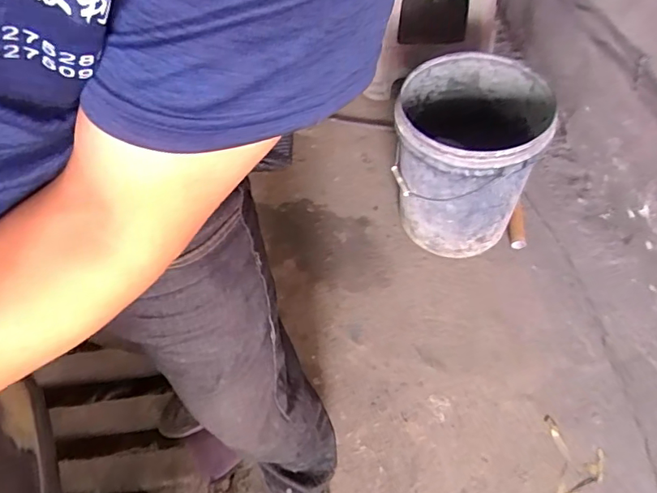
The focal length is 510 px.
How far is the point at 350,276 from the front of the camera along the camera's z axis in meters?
1.276

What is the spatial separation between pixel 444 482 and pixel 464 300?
1.368 ft

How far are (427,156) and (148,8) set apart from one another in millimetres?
870

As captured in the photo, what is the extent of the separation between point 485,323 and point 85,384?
109.2cm

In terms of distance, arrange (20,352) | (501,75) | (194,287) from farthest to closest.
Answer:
(501,75)
(194,287)
(20,352)

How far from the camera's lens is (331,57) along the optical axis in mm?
239

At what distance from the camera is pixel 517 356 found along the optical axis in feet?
3.825

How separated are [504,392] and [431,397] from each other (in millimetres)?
159

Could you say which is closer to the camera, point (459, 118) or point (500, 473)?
point (500, 473)

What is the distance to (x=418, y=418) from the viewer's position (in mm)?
1090

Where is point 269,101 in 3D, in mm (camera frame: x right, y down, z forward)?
(-27, -67, 237)

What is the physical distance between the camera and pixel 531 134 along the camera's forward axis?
103.3 cm

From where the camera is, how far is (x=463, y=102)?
1170 millimetres

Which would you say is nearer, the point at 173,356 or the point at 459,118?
the point at 173,356

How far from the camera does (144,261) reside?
0.285 m

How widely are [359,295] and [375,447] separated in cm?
35.7

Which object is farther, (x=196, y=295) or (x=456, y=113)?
(x=456, y=113)

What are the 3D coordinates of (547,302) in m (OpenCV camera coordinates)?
(0.538, 0.136, 1.259)

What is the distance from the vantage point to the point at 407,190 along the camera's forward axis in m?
1.200

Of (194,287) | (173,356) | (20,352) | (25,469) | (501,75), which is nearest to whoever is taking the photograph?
(20,352)

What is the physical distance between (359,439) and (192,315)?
70.2 centimetres

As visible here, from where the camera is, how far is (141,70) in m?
0.208

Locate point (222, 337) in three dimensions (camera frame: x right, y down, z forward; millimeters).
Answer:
(-106, 91, 514)
